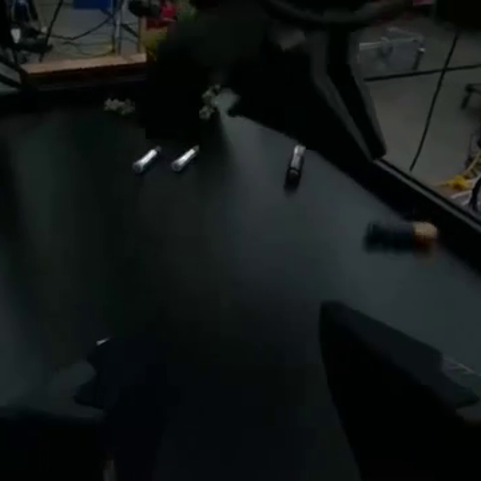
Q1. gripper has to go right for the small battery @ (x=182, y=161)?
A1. no

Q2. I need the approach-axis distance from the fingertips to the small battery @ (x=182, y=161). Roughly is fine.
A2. 33 cm

